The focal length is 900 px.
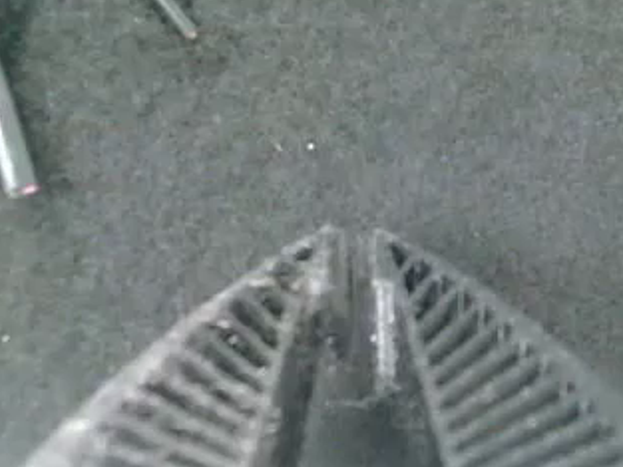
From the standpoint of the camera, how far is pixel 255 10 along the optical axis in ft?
0.491

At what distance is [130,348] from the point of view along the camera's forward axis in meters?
0.143

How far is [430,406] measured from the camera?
9.8cm

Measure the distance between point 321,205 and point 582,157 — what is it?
1.85 inches

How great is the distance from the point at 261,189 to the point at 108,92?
0.093 ft

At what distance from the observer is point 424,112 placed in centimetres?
15.2

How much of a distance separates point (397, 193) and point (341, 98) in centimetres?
1.9

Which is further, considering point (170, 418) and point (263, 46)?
point (263, 46)

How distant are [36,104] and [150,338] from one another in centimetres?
4.0

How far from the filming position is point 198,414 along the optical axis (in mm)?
97

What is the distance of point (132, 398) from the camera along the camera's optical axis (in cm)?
9.7

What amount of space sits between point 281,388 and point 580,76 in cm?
8.6

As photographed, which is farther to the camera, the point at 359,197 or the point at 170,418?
the point at 359,197

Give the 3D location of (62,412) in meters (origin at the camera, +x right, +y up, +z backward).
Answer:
(-0.036, -0.026, -0.142)

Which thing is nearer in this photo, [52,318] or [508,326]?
[508,326]

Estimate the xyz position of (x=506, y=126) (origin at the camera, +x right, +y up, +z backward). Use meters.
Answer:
(0.034, 0.018, -0.153)

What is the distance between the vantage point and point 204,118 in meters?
0.147

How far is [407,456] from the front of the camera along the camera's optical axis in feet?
0.459

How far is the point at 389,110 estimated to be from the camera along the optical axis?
0.495ft

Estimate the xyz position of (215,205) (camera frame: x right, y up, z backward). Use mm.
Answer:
(-15, 5, -146)
